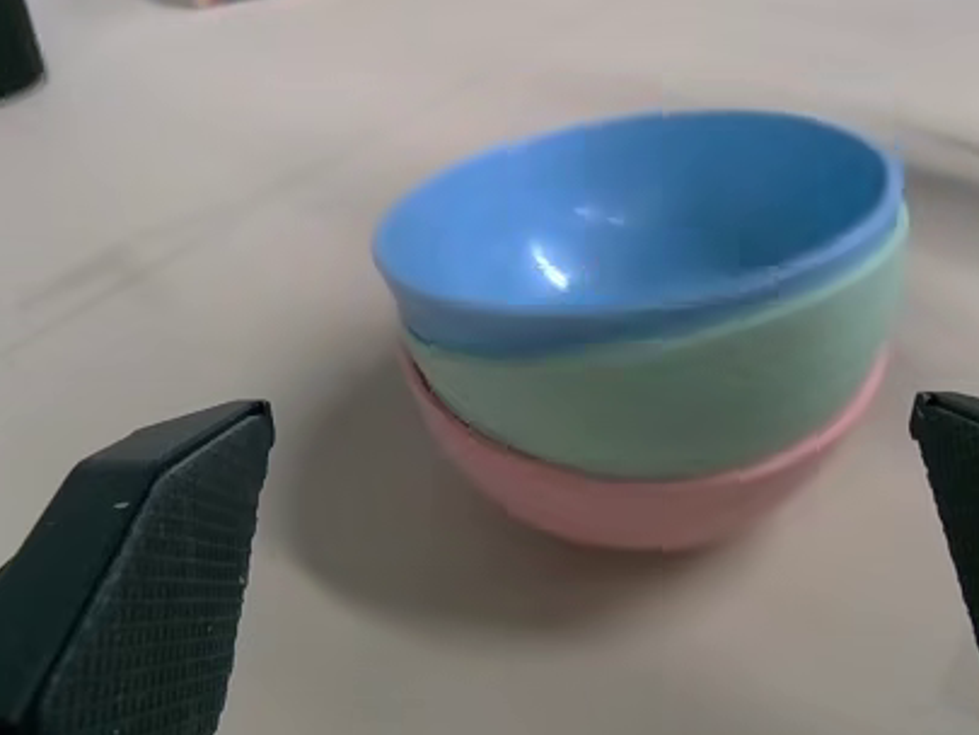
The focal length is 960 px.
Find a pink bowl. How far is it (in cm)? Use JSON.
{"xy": [607, 513], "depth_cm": 22.7}
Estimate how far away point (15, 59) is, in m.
0.549
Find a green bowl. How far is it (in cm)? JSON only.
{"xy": [719, 397], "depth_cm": 20.6}
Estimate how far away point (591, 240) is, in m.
0.307
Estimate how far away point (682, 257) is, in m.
0.303
